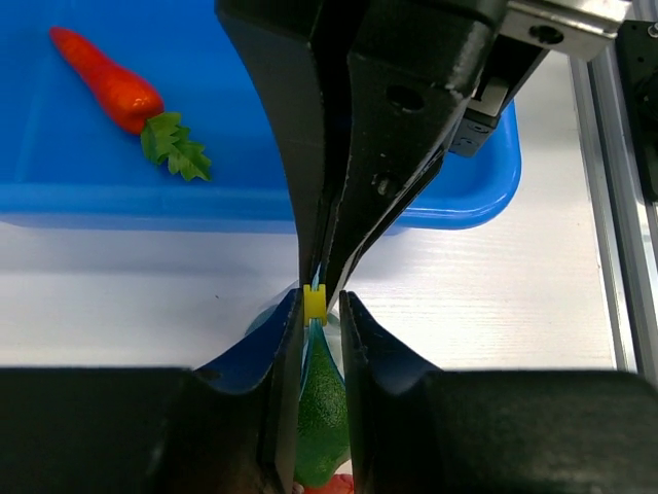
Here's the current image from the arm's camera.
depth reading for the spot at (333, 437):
6.5 in
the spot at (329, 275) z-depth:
5.6 in
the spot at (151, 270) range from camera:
12.6 in
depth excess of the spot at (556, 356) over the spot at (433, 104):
9.9 in
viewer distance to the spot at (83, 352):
11.8 in
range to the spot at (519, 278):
13.3 in
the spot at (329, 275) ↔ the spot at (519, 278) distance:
9.9 in
